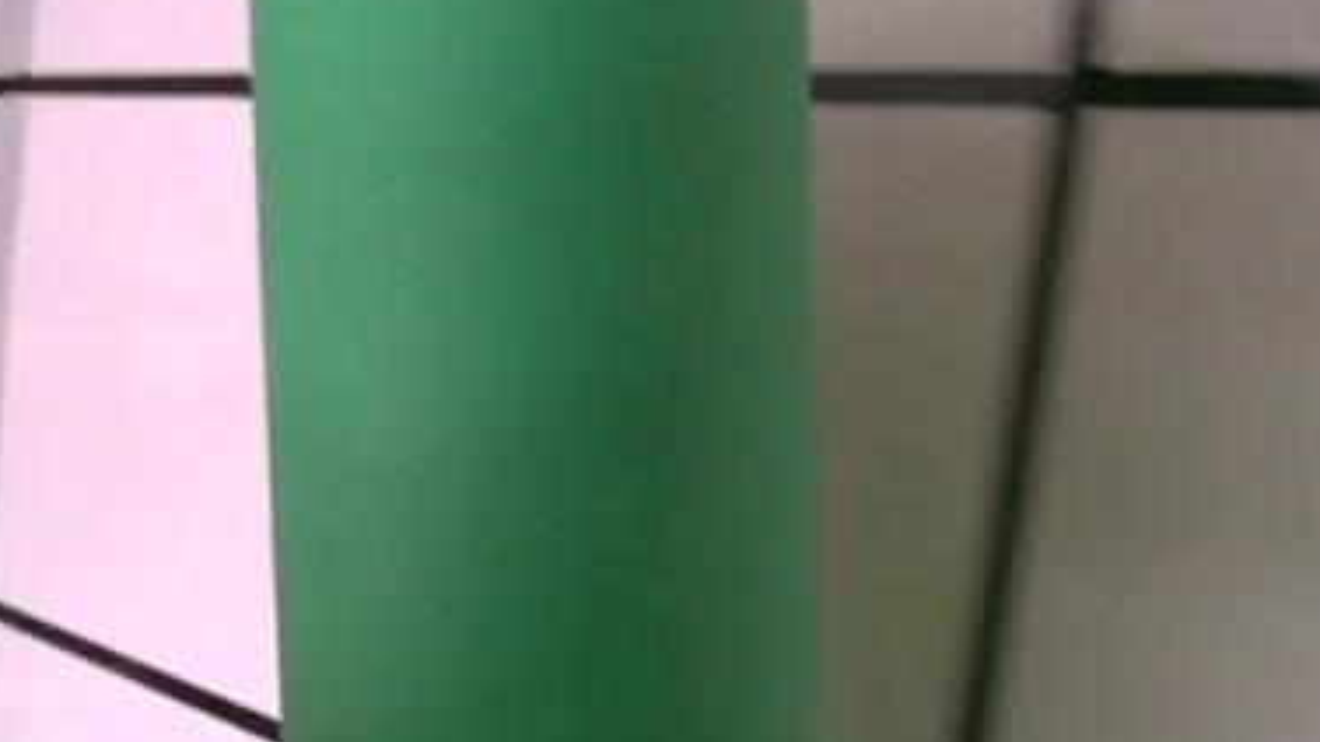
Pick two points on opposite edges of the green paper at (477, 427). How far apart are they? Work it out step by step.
True span ≈ 2.5 cm
Edges: (271, 431), (810, 421)
Span in pixels = √((810 - 271)² + (431 - 421)²) = 539 px
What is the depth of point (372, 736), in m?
0.062
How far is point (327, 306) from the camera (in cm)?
6.1
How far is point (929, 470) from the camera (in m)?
0.151
